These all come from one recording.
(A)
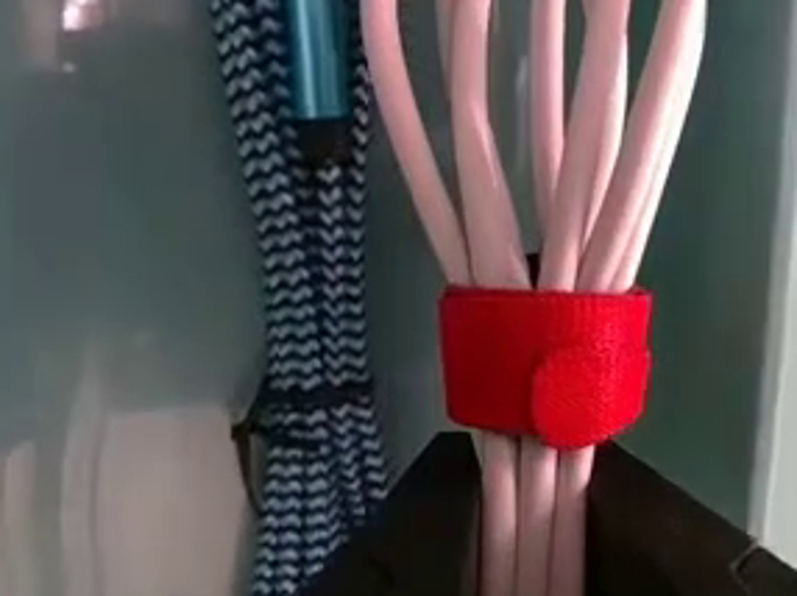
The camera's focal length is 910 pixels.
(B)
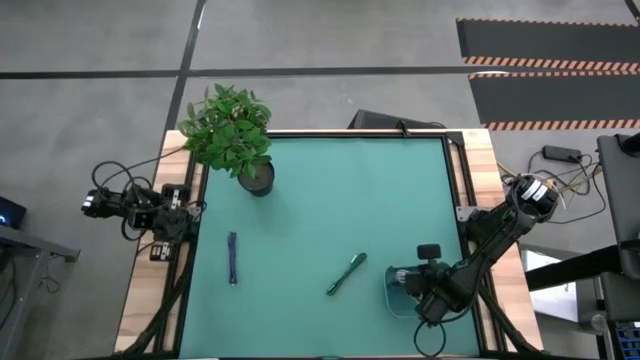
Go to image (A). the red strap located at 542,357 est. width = 1.9 cm
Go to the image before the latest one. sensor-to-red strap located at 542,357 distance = 8.3 cm
